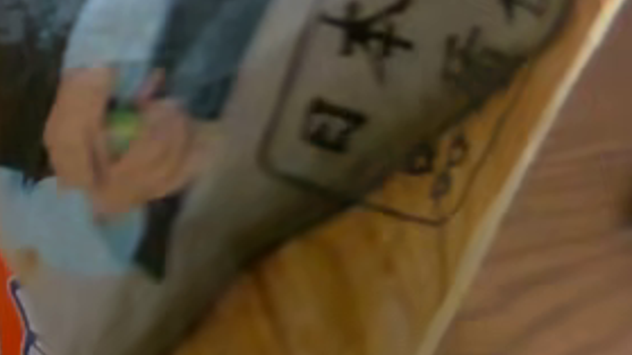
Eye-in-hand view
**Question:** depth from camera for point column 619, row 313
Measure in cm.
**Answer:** 42 centimetres

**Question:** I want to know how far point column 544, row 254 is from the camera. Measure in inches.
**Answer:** 15 inches

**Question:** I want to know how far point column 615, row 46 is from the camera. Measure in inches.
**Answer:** 18 inches

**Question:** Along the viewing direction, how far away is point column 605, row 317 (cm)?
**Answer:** 41 centimetres

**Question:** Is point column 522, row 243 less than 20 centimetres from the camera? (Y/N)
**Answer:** N

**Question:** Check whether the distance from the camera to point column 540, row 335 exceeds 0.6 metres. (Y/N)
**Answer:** N

